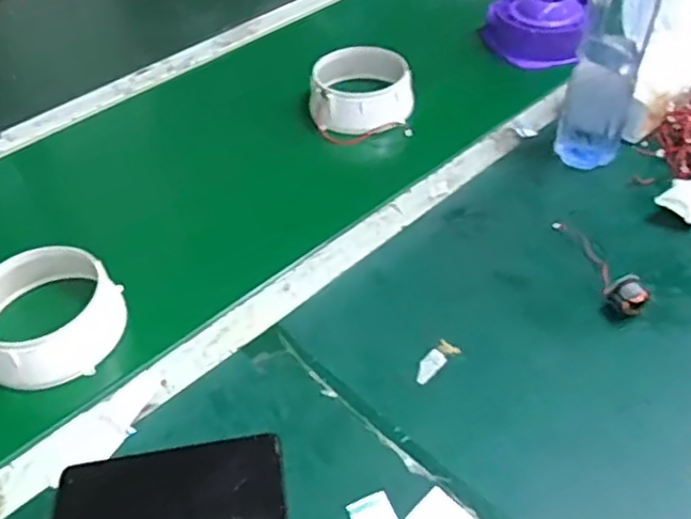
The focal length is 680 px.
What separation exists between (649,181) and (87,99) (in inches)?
26.79

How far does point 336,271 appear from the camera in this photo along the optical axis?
63.0 centimetres

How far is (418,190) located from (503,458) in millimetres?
311

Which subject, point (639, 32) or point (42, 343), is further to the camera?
point (639, 32)

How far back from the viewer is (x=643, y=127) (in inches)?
29.00

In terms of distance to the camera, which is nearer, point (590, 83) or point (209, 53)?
point (590, 83)

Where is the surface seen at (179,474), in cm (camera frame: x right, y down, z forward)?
(-12.0, 15.5, 49.0)

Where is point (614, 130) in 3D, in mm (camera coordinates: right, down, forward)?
(286, -138, 731)

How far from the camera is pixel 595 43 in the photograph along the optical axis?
0.669 meters

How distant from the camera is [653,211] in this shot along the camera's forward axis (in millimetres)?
661

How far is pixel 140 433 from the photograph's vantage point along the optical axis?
0.518m

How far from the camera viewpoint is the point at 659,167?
2.330 feet

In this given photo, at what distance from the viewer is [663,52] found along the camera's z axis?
2.451ft

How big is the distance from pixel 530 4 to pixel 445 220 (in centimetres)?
38.1

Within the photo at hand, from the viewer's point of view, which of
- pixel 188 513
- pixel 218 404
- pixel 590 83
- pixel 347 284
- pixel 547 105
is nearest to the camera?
pixel 188 513

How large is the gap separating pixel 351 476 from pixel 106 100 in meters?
0.612

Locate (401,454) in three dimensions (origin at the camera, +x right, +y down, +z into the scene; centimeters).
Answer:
(4.0, 14.2, 50.5)

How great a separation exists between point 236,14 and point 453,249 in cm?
65.4

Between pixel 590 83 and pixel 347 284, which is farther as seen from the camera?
pixel 590 83

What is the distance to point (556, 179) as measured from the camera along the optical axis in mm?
732

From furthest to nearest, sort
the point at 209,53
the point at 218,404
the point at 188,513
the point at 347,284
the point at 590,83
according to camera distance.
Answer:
1. the point at 209,53
2. the point at 590,83
3. the point at 347,284
4. the point at 218,404
5. the point at 188,513

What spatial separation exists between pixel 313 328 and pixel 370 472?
146 mm

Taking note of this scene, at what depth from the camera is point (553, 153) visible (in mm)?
760
